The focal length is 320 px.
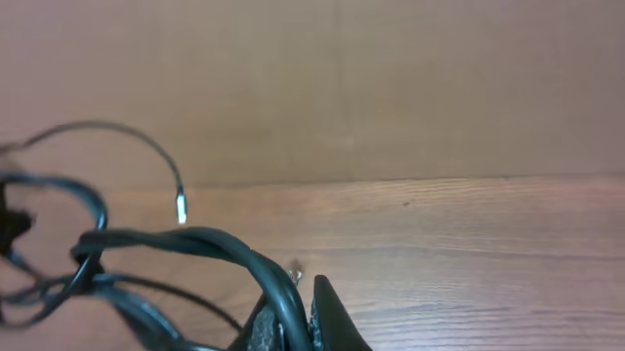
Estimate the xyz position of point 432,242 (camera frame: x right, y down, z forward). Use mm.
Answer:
(215, 120, 555)

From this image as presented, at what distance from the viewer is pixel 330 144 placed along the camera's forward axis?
0.617 m

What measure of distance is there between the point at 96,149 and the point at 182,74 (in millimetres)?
335

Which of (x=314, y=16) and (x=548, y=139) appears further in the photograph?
(x=548, y=139)

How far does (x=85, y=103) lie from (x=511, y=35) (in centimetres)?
73.8

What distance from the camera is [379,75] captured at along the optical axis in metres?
0.497

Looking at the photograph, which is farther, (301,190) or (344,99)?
(301,190)

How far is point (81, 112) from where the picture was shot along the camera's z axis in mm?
631

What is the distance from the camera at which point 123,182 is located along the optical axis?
0.789 meters

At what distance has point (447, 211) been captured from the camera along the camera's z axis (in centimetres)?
59.1

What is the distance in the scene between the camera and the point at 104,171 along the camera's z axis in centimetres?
76.4

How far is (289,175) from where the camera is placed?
0.696 metres

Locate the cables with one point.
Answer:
[187,239]

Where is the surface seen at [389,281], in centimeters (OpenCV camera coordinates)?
(13.1, 17.8, 52.3)

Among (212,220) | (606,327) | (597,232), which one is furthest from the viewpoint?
(212,220)

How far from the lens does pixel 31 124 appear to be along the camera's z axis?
673mm

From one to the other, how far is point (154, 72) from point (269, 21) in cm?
22.9

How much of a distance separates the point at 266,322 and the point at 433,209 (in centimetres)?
58.7
